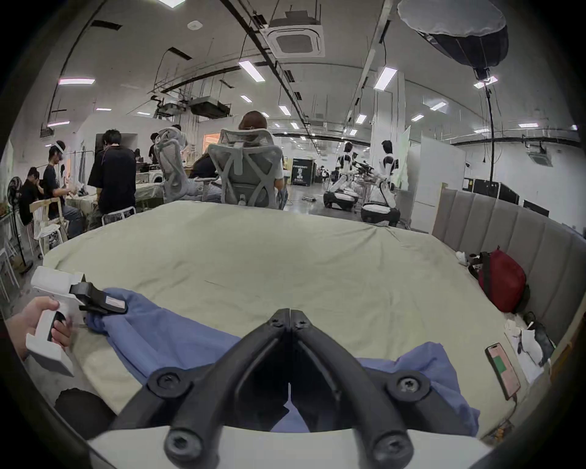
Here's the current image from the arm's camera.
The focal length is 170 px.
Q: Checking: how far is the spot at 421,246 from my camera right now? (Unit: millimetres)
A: 737 millimetres
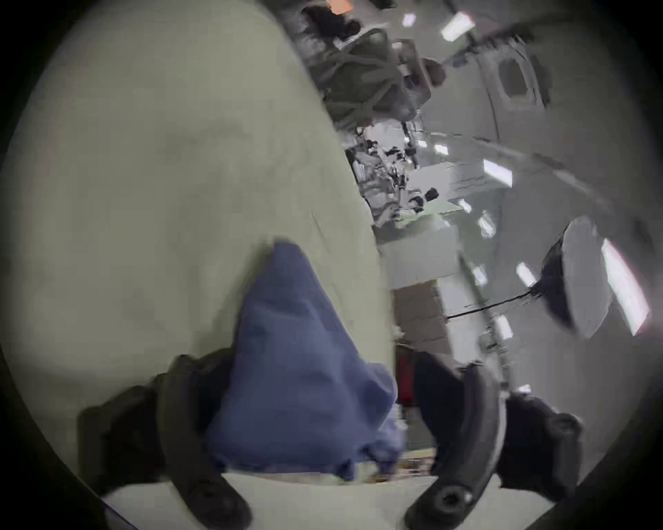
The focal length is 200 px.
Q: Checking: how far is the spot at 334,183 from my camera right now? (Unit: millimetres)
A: 446 millimetres
